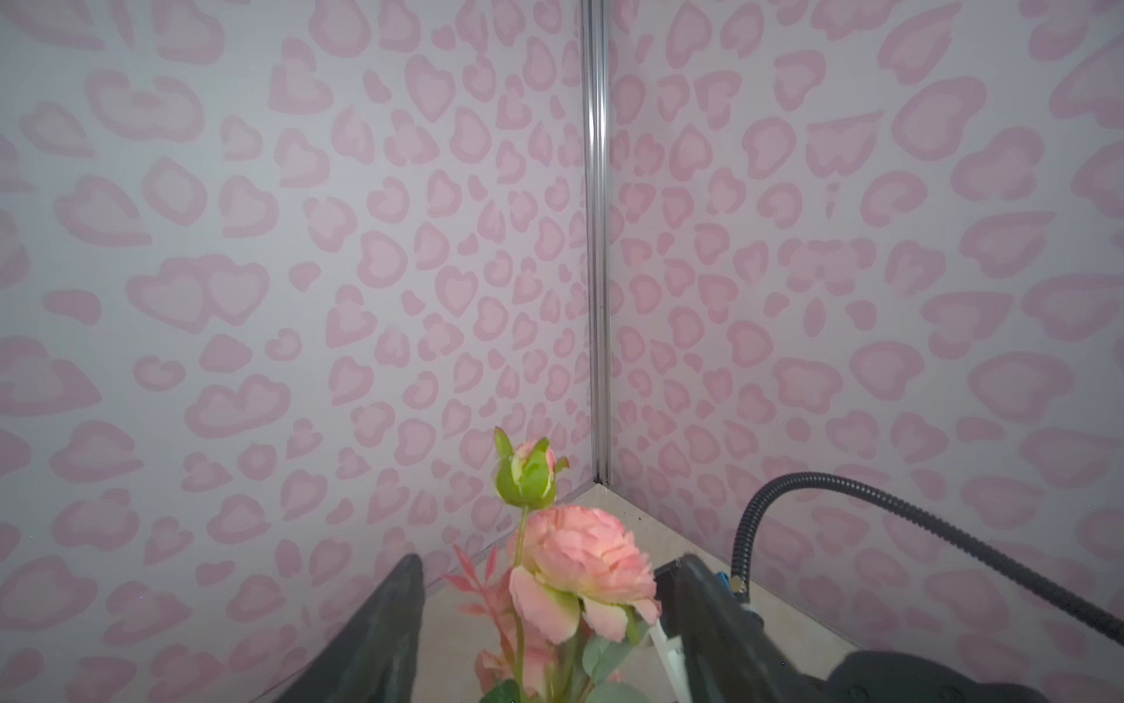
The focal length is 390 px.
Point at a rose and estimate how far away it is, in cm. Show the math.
Pixel: (583, 569)
Edge pixels: (511, 576), (652, 572)
Apparent size = √((652 - 511)² + (576 - 572)²) = 141 px
Actual size ≈ 6.1 cm
Distance from the camera = focal length · actual size / apparent size = 390 · 6.1 / 141 = 16.9 cm
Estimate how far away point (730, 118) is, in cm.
56.6
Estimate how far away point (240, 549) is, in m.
0.499
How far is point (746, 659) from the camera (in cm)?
6.3
